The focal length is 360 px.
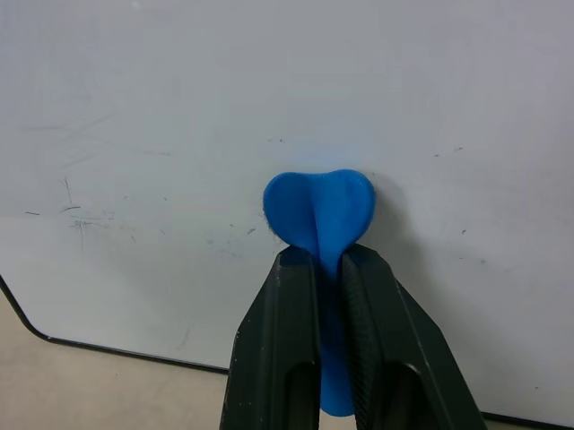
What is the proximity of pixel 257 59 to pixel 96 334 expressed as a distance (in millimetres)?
137

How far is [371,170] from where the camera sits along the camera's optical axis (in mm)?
95

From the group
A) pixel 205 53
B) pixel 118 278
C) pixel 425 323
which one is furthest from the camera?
pixel 118 278

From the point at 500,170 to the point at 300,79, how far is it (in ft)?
0.181

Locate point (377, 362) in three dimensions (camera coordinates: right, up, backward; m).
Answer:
(0.016, -0.025, -0.060)

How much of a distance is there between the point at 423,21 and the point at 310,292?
2.50 inches

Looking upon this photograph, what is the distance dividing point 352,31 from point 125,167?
0.247 feet

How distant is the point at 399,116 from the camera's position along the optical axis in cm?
8.7

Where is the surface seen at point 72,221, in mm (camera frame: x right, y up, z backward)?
(-74, -2, -123)

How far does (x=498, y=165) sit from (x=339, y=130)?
0.040 meters

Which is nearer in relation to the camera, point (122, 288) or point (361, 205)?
point (361, 205)

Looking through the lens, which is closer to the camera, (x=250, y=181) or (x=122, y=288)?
(x=250, y=181)

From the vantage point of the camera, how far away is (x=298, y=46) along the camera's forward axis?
83mm

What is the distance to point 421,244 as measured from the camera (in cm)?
10.2

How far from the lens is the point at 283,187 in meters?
0.092

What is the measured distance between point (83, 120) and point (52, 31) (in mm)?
23

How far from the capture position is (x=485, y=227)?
0.313ft

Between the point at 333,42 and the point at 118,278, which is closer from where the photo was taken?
the point at 333,42

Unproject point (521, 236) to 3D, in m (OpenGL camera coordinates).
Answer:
(0.064, -0.006, -0.094)

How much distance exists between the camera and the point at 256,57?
0.283 ft

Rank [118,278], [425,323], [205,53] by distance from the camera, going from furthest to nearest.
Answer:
[118,278], [205,53], [425,323]

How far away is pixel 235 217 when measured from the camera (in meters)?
0.109

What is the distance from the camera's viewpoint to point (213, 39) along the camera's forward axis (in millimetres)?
86
